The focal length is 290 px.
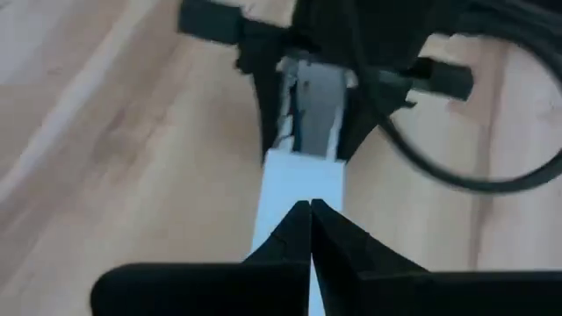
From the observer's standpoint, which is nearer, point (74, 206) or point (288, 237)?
point (288, 237)

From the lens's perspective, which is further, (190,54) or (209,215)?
(190,54)

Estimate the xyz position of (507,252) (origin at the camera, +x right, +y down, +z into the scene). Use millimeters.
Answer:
(185, 77, 231)

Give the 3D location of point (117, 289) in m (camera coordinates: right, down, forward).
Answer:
(-0.021, 0.017, 0.036)

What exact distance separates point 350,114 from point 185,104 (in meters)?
0.135

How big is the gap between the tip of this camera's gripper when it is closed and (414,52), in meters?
0.081

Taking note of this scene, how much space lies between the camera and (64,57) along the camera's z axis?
0.234 m

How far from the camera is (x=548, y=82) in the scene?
0.292 meters

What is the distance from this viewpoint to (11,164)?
204mm

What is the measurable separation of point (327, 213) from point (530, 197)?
260 mm

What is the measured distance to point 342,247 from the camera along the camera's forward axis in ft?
0.224

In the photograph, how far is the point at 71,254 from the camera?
191 mm

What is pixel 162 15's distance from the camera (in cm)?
25.9

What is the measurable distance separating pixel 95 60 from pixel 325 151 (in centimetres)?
20.7

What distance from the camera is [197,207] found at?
21.1cm

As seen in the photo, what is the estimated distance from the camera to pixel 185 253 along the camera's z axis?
7.90 inches

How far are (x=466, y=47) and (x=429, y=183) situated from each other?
16.0 centimetres

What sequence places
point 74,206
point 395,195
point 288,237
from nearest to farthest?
point 288,237 < point 74,206 < point 395,195

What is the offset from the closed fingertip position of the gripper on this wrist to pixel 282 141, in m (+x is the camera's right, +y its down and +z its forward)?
(-0.010, -0.030, 0.075)

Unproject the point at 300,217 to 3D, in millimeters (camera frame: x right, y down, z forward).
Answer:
(6, 18, 87)

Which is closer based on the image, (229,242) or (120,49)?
(229,242)

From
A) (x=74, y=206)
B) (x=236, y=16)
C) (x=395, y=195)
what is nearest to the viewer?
(x=236, y=16)

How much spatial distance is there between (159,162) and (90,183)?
5.0cm

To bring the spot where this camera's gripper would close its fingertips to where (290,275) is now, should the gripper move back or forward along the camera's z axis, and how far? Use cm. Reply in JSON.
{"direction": "back", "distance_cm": 7.4}

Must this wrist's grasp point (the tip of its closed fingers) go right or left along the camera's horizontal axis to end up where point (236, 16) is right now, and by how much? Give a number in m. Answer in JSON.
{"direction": "left", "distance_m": 0.035}

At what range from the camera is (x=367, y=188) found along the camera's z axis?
0.233m

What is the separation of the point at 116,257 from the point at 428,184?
248 millimetres
